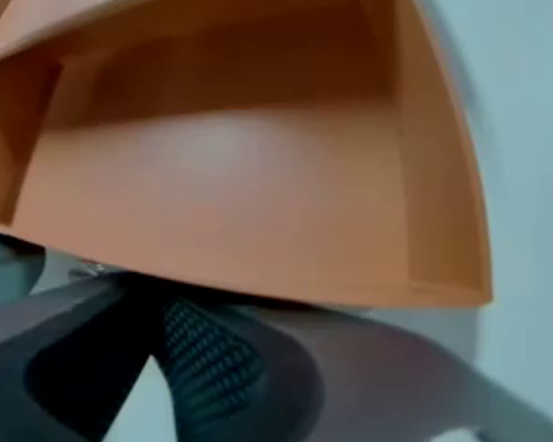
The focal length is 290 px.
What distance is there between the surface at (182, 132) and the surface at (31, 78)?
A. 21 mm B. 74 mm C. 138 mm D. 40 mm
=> C
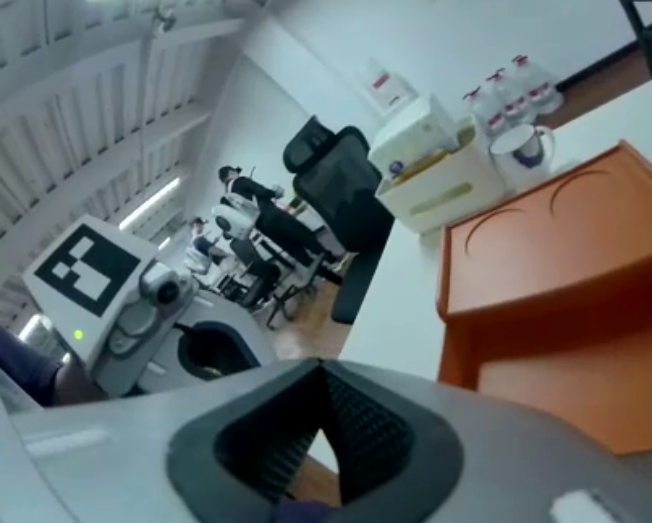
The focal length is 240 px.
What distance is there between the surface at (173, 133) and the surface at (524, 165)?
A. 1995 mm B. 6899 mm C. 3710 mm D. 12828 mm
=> C
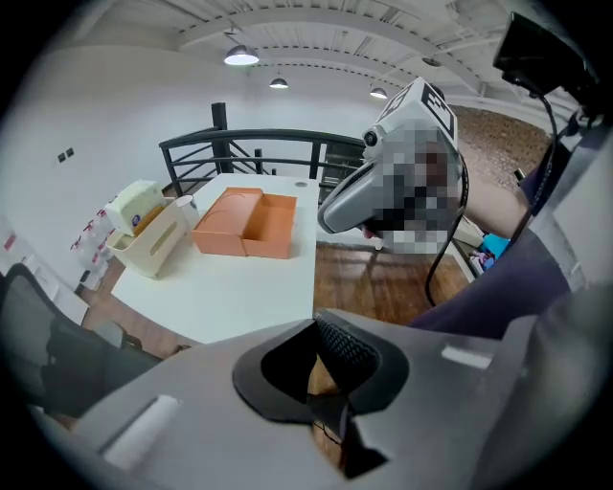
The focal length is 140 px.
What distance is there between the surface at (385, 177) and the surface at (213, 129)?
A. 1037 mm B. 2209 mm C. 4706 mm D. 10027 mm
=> B
